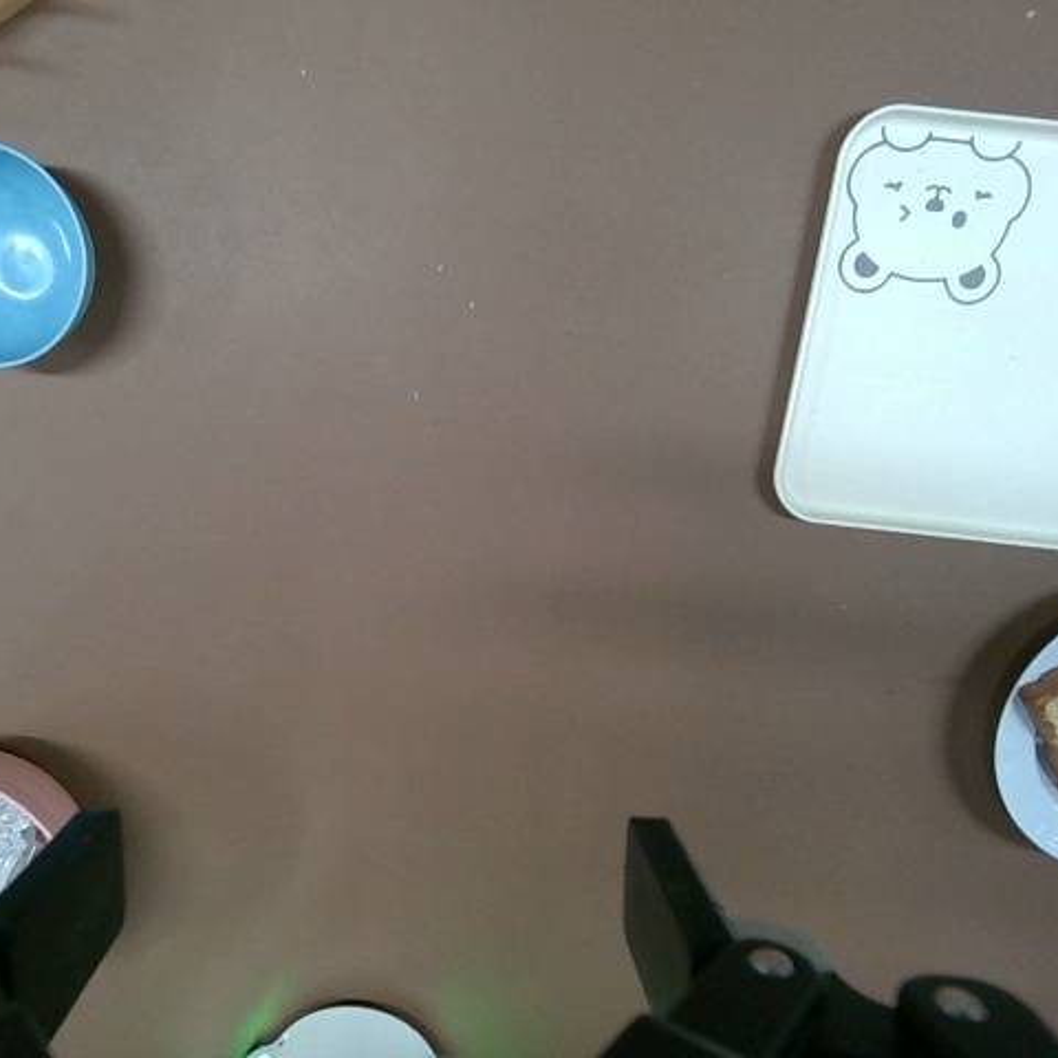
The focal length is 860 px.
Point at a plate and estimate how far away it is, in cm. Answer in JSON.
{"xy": [959, 384], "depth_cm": 56.8}
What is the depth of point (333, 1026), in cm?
69.5
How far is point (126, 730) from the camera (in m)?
0.65
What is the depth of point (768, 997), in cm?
9.9
